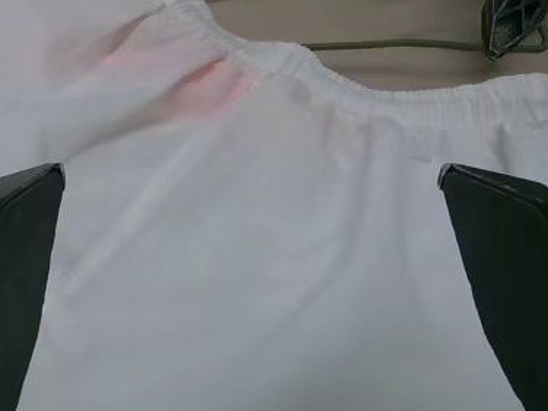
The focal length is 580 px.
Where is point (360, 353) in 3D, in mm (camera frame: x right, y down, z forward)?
(27, 48, 195)

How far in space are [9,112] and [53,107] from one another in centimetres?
1.8

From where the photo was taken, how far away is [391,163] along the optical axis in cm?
25.7

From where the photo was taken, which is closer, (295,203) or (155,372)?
(155,372)

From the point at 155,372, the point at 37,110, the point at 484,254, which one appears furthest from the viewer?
the point at 37,110

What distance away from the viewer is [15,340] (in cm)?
7.6

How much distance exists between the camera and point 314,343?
192 millimetres

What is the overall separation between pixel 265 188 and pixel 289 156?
0.077 ft

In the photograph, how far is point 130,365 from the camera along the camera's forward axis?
0.173m

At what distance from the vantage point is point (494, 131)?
0.911 ft

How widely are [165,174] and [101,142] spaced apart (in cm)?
3.0

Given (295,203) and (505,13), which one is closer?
(295,203)

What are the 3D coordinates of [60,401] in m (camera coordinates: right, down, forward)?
(-0.062, 0.058, 0.165)

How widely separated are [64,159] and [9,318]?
15.1 centimetres

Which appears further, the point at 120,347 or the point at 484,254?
the point at 120,347

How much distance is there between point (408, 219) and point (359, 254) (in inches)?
1.27

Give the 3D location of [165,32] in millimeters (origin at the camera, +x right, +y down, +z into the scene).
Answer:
(-56, -89, 285)

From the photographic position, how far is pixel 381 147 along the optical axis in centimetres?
26.3

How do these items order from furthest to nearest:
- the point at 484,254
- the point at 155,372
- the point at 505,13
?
the point at 505,13, the point at 155,372, the point at 484,254

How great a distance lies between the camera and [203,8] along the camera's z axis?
297 mm

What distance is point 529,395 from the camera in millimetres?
86

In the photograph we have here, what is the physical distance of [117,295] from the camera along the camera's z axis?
0.595ft

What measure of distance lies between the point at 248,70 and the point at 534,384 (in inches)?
8.67
